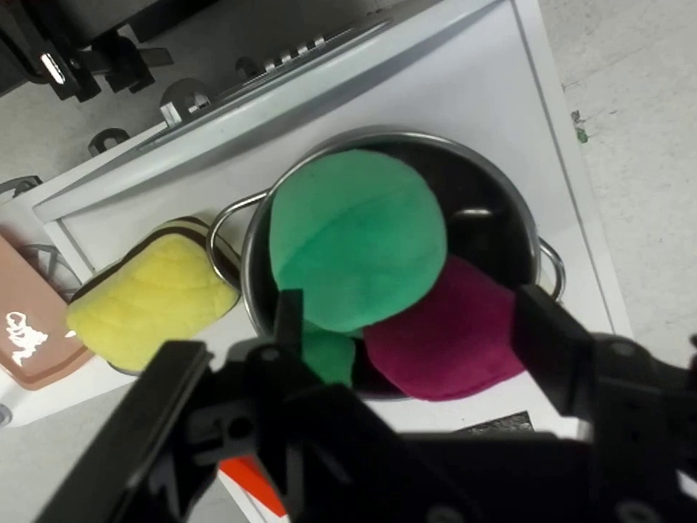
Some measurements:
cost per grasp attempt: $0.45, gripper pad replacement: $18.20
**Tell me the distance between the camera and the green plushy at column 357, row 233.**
16.1 centimeters

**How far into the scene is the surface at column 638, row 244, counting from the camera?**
105.8 centimeters

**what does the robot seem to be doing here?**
Putting plush toys into or taking them out of a pot.

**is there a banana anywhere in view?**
No, no banana in view.

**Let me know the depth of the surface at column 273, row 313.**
23.5 centimeters

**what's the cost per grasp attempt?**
Each grasp attempt costs $0.45.

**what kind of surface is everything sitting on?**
A white, flat tabletop or cart top with a raised rail along one side.

